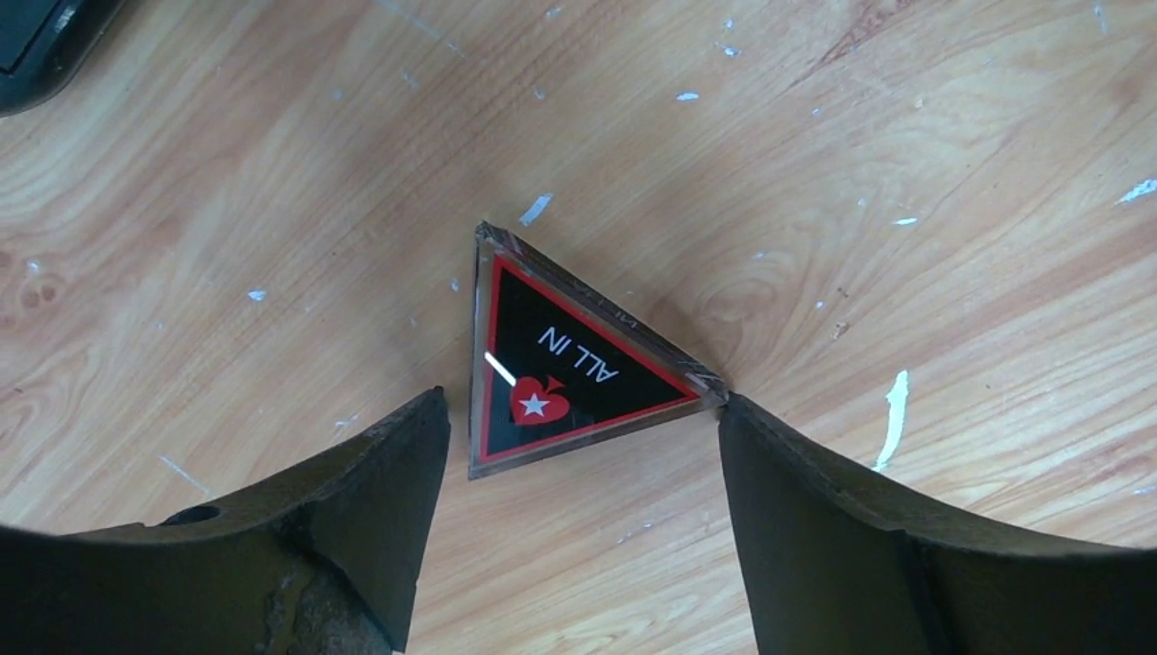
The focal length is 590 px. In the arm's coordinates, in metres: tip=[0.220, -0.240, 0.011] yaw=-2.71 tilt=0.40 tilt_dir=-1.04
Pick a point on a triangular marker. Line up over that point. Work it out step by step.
Triangular marker: pixel (580, 378)
Where the gripper would land: (583, 402)
Offset right in the picture ≈ -0.001 m
Offset up in the picture ≈ 0.009 m
Picture right, in the arm's axes = (cos(yaw), sin(yaw)) = (cos(-2.71), sin(-2.71)) = (-0.908, -0.418)
Picture up, in the arm's axes = (-sin(yaw), cos(yaw)) = (0.418, -0.908)
Move = offset right × picture right + offset up × picture up = -0.001 × (-0.908, -0.418) + 0.009 × (0.418, -0.908) = (0.005, -0.008) m
Target = tip + move = (0.220, -0.240) + (0.005, -0.008) = (0.225, -0.248) m
Distance to move = √(0.005² + (-0.008)²) = 0.009 m
Already lined up (within 0.02 m)? 0.009 < 0.02, so yes
